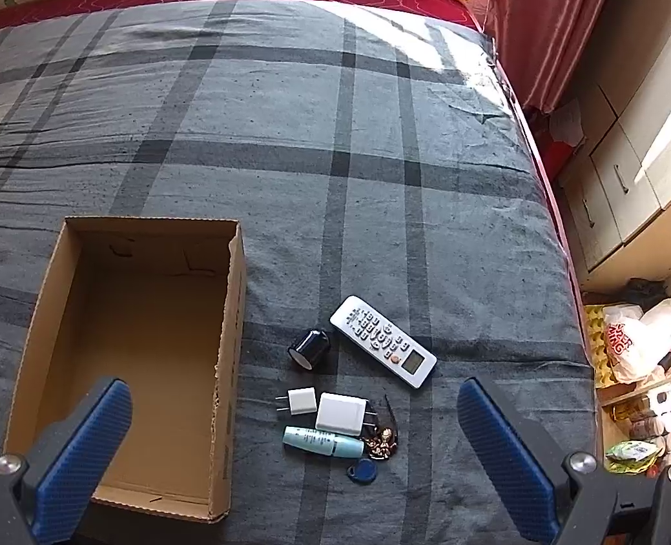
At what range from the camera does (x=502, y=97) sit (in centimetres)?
74.1

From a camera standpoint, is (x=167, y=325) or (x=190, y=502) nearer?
(x=190, y=502)

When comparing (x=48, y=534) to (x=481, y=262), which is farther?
(x=481, y=262)

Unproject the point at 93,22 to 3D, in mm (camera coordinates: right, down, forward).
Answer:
(-622, -665, 748)

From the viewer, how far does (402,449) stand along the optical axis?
0.421 m

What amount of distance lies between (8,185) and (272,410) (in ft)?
1.997

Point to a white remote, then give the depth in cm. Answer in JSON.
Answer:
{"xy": [382, 340], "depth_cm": 46.6}

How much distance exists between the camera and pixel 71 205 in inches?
20.45

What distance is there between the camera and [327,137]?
634 millimetres

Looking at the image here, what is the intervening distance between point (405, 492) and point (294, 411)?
159 millimetres

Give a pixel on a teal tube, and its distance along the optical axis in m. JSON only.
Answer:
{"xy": [323, 442], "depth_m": 0.398}

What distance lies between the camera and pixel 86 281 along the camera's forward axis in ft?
1.436

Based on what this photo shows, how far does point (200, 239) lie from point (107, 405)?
0.354 m

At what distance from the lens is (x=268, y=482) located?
1.260 feet

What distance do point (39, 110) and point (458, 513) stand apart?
1.008m

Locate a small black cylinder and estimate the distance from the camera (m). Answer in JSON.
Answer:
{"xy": [310, 349], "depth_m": 0.437}

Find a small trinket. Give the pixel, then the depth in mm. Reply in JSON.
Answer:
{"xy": [381, 442], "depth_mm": 422}

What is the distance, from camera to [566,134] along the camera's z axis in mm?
1220

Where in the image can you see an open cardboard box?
[234,332]

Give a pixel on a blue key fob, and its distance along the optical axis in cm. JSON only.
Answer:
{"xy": [361, 473], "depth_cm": 40.0}

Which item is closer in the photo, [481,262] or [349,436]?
[349,436]

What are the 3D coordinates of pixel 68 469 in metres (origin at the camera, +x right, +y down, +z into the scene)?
(-0.062, 0.047, 0.070)

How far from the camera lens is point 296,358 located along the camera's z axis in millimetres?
453
